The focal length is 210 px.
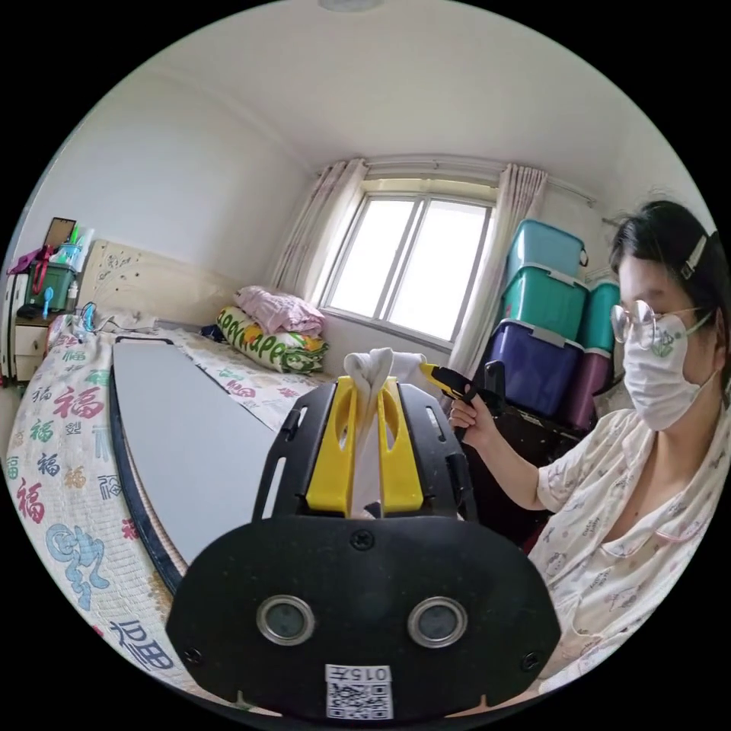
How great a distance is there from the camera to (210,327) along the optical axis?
233.3 cm

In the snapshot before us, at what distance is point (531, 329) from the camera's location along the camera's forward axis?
103.9 cm

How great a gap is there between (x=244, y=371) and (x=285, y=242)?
2.42m

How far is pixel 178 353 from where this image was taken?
1.35 meters

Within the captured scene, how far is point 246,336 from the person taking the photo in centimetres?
212.0

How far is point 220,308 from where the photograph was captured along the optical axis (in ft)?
8.75

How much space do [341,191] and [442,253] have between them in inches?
70.20

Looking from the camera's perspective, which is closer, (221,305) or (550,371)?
(550,371)

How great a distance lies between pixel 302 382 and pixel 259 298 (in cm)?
114.4

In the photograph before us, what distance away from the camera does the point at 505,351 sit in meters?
1.17

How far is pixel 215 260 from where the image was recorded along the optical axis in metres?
2.34

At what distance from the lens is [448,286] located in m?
2.37

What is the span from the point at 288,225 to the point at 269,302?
2.01 meters

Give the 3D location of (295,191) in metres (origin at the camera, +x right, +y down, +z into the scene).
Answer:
(-1.271, -3.190, 2.810)

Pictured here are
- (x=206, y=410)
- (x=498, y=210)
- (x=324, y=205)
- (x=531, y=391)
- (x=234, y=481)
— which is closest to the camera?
(x=234, y=481)

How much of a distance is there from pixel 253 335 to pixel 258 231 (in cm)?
199.2

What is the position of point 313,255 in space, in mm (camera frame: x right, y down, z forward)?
(-758, -1650, 2671)

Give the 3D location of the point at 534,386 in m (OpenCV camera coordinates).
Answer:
(1.004, 0.075, 1.062)

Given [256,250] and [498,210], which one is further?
[256,250]

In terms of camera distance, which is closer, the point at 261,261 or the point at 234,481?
the point at 234,481

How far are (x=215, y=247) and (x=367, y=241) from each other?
2228 mm

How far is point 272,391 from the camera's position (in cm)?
150.4

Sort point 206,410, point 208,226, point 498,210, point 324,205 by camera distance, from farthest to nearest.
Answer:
point 324,205 → point 208,226 → point 498,210 → point 206,410
